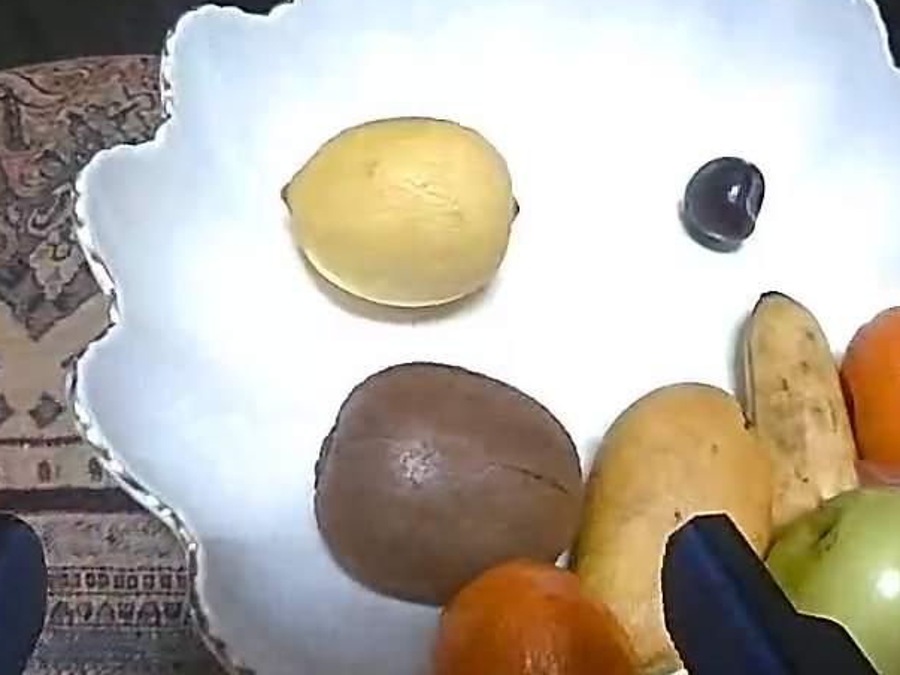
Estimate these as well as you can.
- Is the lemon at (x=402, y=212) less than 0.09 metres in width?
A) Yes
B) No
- A
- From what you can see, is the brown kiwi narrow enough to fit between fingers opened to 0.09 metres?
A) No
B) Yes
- B
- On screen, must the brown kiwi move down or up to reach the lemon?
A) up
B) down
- A
